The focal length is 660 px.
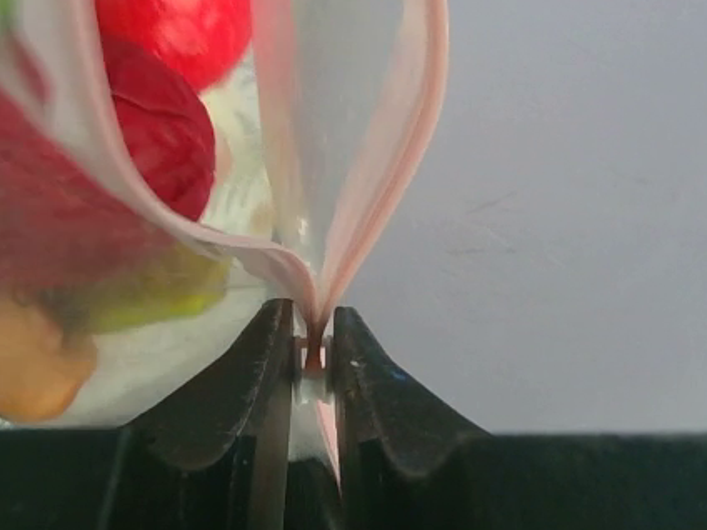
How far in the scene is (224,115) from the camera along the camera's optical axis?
53.4 cm

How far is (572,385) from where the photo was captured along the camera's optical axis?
59.4 cm

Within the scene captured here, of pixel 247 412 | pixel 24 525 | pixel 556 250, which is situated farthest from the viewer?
pixel 556 250

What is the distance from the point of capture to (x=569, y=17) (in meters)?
0.51

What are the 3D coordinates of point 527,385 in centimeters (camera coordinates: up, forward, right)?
(-11.1, 61.6, 16.0)

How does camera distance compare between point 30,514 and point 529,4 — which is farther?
point 529,4

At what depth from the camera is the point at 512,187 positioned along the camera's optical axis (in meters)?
0.57

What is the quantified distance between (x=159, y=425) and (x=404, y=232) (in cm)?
56.3

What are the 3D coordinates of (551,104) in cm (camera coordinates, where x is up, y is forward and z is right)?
(13.1, 53.4, 16.0)

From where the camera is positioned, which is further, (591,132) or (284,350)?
(591,132)

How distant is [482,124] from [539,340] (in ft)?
0.65

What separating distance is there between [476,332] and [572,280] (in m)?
0.11

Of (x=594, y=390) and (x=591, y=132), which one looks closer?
(x=591, y=132)

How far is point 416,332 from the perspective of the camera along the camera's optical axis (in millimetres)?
660

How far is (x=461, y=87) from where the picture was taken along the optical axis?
0.56m

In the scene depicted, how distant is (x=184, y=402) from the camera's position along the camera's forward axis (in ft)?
0.28

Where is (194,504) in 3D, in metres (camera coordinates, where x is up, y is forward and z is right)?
(-0.017, 0.046, -0.011)

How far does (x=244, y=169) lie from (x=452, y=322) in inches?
9.65

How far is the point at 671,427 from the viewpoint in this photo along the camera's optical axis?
1.843 ft

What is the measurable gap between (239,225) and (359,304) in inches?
6.12

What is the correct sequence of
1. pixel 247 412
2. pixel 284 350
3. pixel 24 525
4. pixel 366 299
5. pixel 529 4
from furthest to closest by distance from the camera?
pixel 366 299
pixel 529 4
pixel 284 350
pixel 247 412
pixel 24 525

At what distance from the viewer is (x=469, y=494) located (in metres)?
0.03

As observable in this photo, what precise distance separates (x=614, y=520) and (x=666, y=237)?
543 millimetres
